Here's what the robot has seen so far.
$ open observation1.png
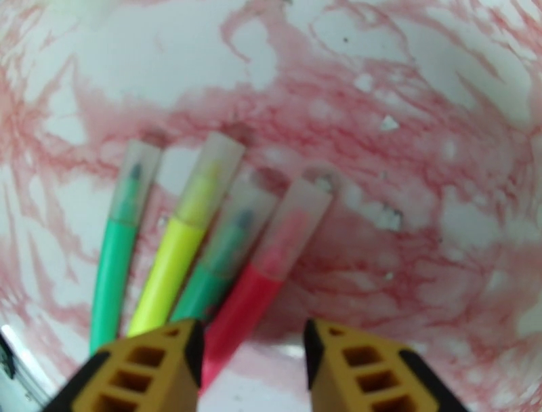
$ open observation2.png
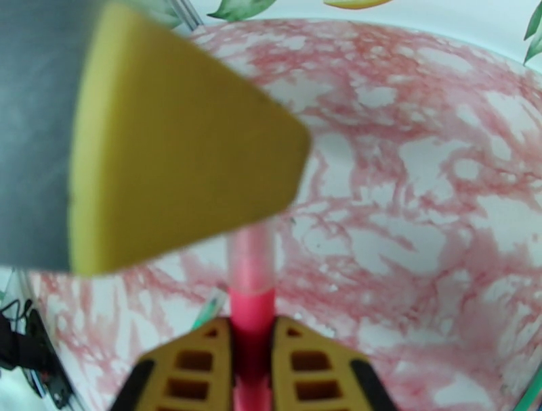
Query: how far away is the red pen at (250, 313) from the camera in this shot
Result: Approximately 7.6 cm.
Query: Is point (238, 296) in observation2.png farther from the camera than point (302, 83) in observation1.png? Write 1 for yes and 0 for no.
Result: 0
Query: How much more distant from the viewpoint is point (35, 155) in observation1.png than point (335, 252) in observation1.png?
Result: Approximately 3.5 cm.
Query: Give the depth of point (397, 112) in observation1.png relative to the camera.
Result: Approximately 9.8 cm.
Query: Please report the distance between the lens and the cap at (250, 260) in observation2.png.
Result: Approximately 7.6 cm.
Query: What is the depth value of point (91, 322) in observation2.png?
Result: Approximately 29.6 cm.
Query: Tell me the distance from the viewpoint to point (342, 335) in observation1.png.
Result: Approximately 7.6 cm.
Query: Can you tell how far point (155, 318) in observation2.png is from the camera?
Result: Approximately 26.4 cm.
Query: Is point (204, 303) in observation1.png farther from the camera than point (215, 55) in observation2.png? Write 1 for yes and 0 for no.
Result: 0
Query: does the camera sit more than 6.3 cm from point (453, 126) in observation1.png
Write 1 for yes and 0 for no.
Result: 1
